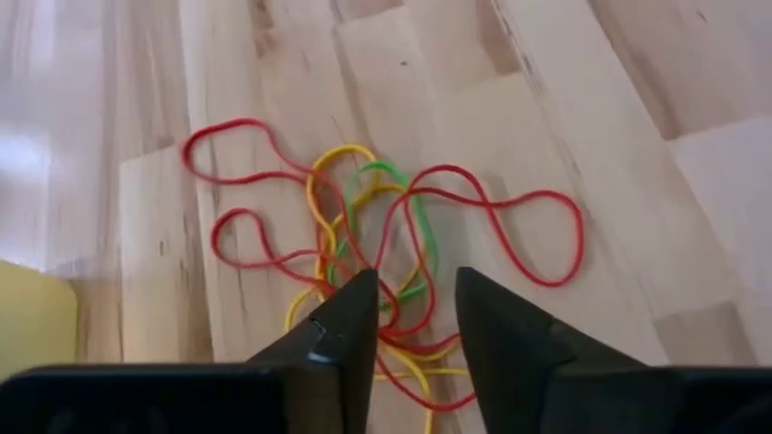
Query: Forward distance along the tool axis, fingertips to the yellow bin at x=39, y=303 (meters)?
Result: 0.049 meters
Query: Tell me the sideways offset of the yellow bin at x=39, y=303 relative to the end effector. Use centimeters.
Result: 16.4 centimeters left
